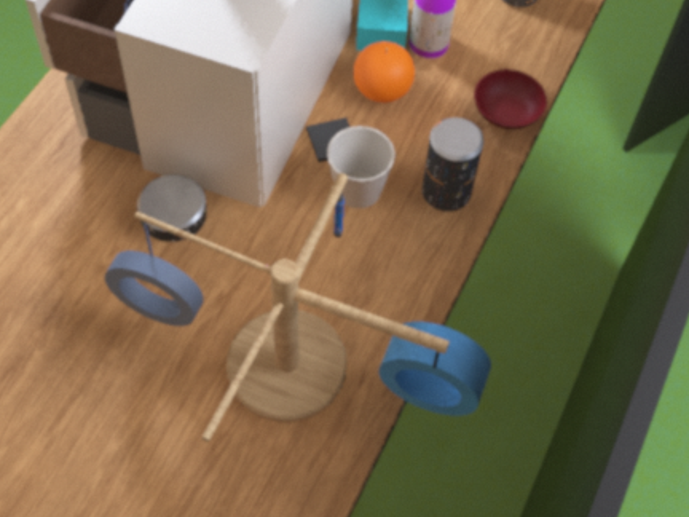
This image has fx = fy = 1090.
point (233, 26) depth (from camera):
4.0 feet
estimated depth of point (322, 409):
4.1 feet
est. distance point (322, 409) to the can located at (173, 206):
1.0 feet
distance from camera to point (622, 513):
6.8 feet
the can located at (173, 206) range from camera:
4.5 feet
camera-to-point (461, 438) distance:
7.0 feet
